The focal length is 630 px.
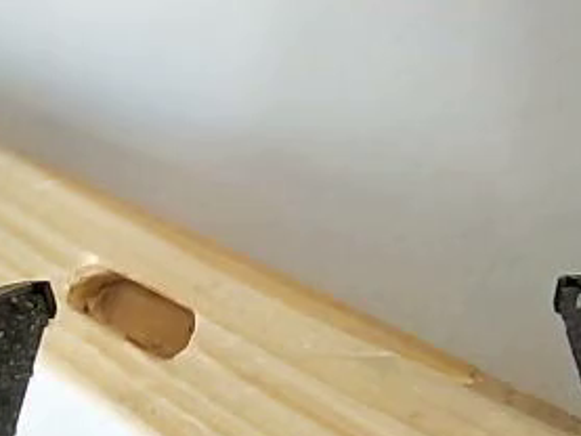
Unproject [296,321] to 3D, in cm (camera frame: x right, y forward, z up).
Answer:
(0.1, 11.7, -1.9)

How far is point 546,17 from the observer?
0.466 feet

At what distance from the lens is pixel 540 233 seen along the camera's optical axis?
12.6 cm

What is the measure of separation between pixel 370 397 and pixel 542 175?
2.31 inches

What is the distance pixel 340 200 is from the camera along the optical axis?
145 millimetres

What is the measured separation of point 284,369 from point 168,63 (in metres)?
0.102

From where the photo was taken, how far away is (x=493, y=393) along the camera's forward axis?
0.102 meters

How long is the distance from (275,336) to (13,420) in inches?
1.87

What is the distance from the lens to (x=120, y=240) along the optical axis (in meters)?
0.139

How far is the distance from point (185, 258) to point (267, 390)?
0.033 m

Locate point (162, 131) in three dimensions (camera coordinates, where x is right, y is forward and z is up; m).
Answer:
(-0.035, 0.173, 0.023)

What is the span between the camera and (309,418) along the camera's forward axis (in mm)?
111

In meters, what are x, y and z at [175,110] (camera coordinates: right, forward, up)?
(-0.031, 0.174, 0.029)

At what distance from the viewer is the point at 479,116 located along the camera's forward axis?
13.9 centimetres

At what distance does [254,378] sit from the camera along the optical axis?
11.6 cm

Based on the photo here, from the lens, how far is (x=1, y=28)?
0.708 ft

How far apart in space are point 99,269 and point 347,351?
0.060 m

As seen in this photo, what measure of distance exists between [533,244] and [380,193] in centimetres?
3.4
